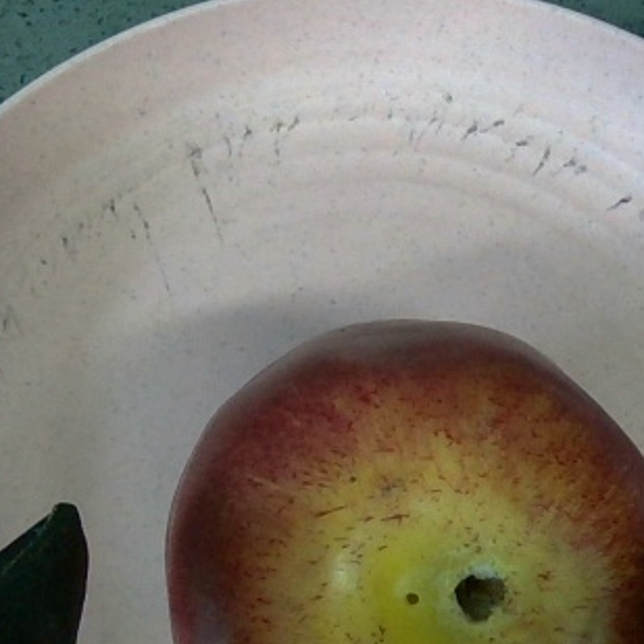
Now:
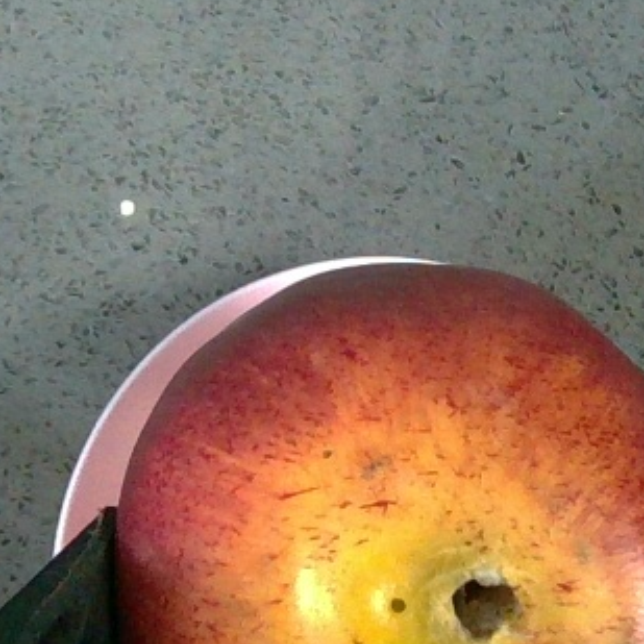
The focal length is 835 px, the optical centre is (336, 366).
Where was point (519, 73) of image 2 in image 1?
out of view
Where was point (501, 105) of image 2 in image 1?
out of view
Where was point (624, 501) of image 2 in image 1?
moved
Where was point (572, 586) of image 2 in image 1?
moved
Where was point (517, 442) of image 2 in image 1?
moved
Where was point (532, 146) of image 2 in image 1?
out of view
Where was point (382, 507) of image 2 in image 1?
moved
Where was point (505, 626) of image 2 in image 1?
moved
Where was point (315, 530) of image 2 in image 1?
moved
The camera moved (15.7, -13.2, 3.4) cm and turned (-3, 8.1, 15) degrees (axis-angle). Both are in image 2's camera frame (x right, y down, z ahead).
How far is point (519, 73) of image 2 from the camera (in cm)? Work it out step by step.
Same point in image 1: out of view, so can't triangulate
Depth: about 24.3 cm
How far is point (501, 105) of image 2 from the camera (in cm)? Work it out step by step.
Same point in image 1: out of view, so can't triangulate
Depth: about 23.8 cm
